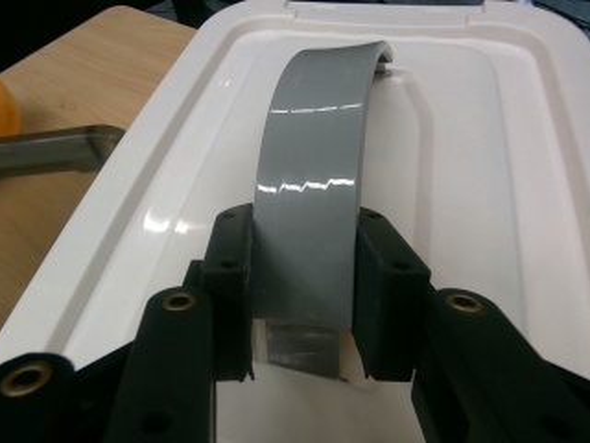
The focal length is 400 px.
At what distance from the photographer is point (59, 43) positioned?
1.745 ft

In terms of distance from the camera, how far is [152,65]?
1.586 ft

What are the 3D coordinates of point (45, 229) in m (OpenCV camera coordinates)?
(-0.224, 0.007, 0.339)

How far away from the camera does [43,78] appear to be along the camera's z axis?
482 mm

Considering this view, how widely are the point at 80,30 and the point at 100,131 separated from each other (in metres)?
0.43

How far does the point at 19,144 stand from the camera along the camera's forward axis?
0.762 feet

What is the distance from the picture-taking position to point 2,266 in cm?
31.8

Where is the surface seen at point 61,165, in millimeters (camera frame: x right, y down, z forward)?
(-150, -36, 243)

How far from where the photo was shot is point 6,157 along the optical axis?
23.6 centimetres

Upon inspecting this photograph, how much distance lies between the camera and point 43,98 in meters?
0.46

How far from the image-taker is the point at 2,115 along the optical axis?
1.163 feet

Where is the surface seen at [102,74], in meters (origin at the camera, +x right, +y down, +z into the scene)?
(-0.240, -0.183, 0.478)

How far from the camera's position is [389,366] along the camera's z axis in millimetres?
74
